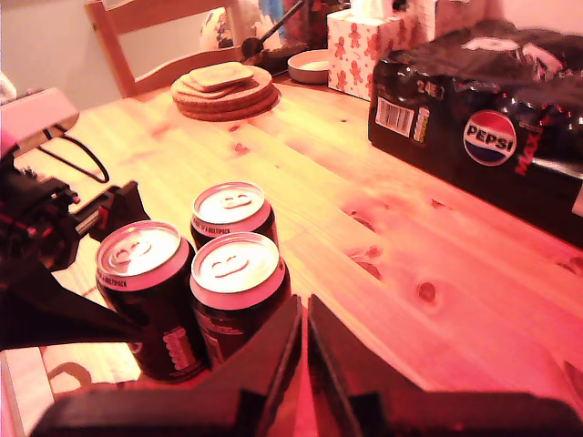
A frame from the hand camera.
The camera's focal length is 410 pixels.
In this image, the depth of the bowl at pixel (310, 63) is roughly 83.4 centimeters.
The z-distance from the camera to the chair at pixel (155, 36) is 176.8 centimeters.
The actual distance between the chair at pixel (155, 36) and the gingerbread-print box at pixel (359, 45) is close to 139.8 centimeters.
From where the picture was taken, the dark shrink-wrapped Pepsi multipack at pixel (491, 137) is about 43.2 centimeters away.
